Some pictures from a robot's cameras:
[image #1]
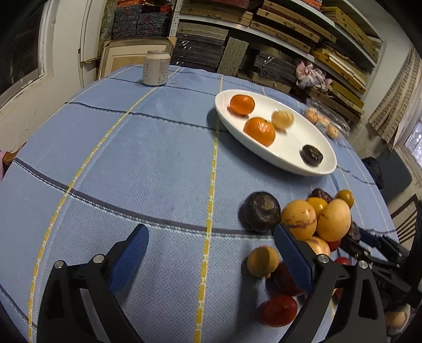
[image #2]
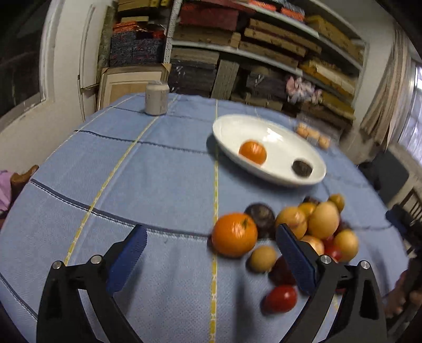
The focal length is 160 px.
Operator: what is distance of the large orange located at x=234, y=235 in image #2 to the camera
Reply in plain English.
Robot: Maybe 14.1 cm.
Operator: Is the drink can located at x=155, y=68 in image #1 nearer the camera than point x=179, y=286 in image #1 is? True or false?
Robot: False
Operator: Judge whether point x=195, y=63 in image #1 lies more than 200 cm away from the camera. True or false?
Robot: False
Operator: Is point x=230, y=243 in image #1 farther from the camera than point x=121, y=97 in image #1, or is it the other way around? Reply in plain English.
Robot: Point x=121, y=97 in image #1 sits farther back.
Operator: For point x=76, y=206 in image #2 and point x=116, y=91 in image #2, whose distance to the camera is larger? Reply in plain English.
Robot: It's point x=116, y=91 in image #2.
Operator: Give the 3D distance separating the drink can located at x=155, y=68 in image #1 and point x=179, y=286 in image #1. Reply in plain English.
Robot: Looks like 40.3 cm.
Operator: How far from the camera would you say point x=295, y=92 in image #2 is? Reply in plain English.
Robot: About 110.3 cm.
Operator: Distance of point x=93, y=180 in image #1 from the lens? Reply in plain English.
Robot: Roughly 14.3 cm.
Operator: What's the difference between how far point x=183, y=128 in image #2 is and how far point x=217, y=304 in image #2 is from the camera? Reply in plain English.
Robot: About 24.0 cm.
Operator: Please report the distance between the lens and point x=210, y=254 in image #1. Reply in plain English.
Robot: Somewhere near 13.1 cm.
